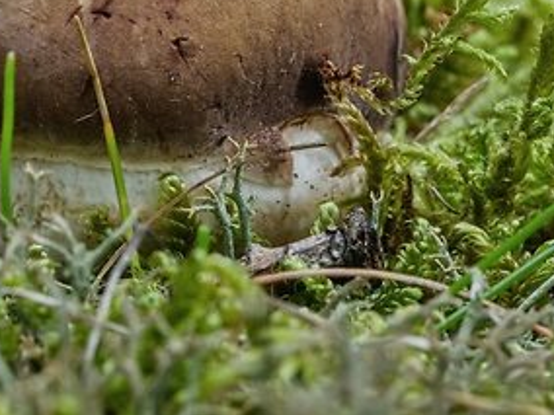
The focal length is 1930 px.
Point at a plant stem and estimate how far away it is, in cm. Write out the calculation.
Position in the image: (106, 123)
Edge pixels: (79, 16), (127, 219)
Apparent size = √((127 - 79)² + (219 - 16)²) = 209 px
Physical size ≈ 2.3 cm
Distance = focal length × physical size / apparent size = 1930 × 2.3 / 209 = 21.2 cm
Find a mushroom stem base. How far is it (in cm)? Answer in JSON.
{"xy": [88, 178], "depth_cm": 22.1}
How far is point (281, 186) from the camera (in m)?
0.22
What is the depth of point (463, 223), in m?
0.23
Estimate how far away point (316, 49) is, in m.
0.22
